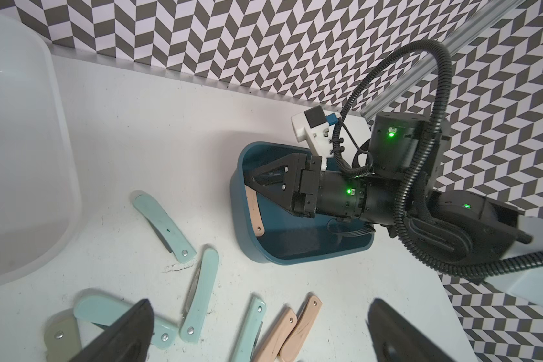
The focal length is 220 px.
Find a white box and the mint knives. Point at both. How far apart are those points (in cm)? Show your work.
White box: pixel (6, 124), depth ≈ 22.9 cm
Mint knives: pixel (162, 226), depth ≈ 26.2 cm
Difference across the image ≈ 18.5 cm
Depth difference = 26.2 − 22.9 = 3.3 cm
Total distance = √(difference across the image² + depth difference²) = √(18.5² + 3.3²) = 18.8 cm
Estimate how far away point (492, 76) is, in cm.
50.1
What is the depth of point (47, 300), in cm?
19.8
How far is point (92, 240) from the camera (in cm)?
23.1
